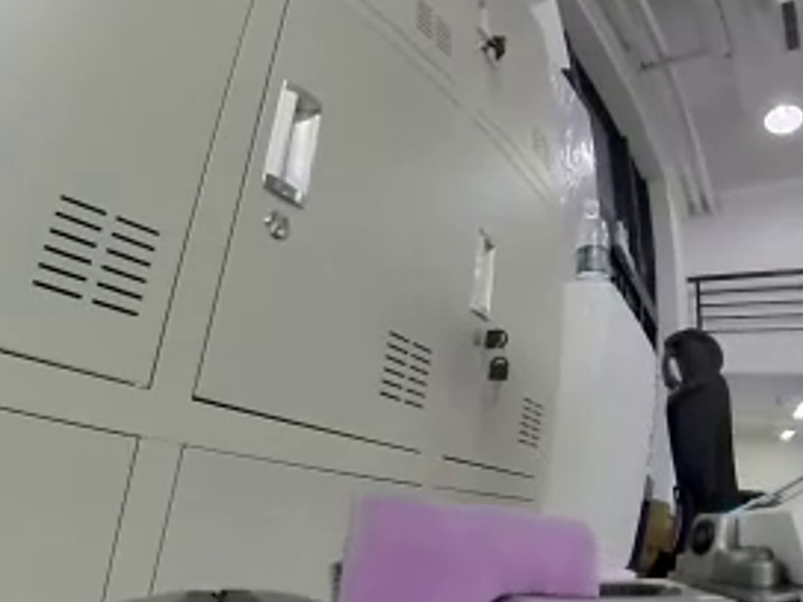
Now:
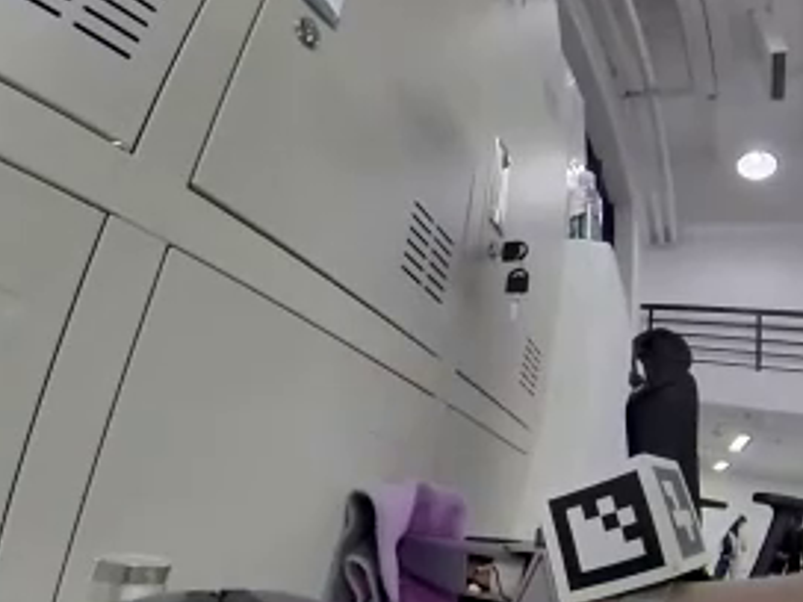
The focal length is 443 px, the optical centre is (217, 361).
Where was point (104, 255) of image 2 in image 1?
[139, 470]
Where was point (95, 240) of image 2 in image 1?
[132, 462]
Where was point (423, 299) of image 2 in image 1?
[404, 411]
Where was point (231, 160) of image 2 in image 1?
[225, 366]
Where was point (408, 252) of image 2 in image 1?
[386, 378]
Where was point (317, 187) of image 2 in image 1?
[297, 359]
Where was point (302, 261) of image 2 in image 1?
[289, 423]
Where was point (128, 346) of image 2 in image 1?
[163, 522]
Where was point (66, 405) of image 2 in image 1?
[127, 568]
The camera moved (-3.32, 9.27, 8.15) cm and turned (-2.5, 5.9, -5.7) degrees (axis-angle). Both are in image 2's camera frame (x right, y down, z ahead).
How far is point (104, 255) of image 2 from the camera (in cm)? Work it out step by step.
Match in image 1: (139, 470)
Lens distortion: small
With the camera's turn undone = (139, 470) rotated by (2.5, -5.9, 5.7) degrees = (82, 442)
Disparity in y = 442 − 255 = 187 px
Pixels from centre = 442 − 361 = 81 px
Depth = (focal length × move down − pixels from centre × move ahead) / disparity = (443 × 9.27 − 81 × 8.15) / 187 = (4106.61 − 660.15) / 187 = 3446.46 / 187 = 18.4 cm
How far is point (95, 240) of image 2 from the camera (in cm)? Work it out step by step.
Match in image 1: (132, 462)
Lens distortion: small
With the camera's turn undone = (132, 462) rotated by (2.5, -5.9, 5.7) degrees = (76, 433)
Disparity in y = 433 − 240 = 193 px
Pixels from centre = 433 − 361 = 72 px
Depth = (focal length × move down − pixels from centre × move ahead) / disparity = (443 × 9.27 − 72 × 8.15) / 193 = (4106.61 − 586.8) / 193 = 3519.81 / 193 = 18.2 cm
